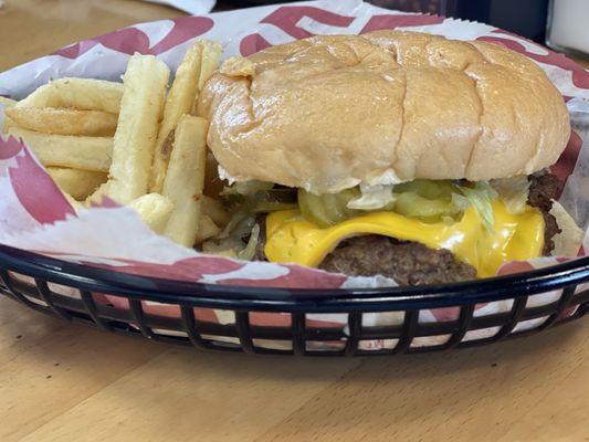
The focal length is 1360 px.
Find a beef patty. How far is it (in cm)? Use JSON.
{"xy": [420, 254], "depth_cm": 41.1}
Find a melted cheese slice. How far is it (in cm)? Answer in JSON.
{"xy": [401, 228], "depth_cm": 41.3}
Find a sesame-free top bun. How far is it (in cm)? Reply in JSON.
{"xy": [384, 111], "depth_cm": 40.9}
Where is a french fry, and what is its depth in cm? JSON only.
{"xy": [176, 112], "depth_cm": 45.8}
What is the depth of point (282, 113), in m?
0.416
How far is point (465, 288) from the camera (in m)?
0.362
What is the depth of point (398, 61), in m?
0.445
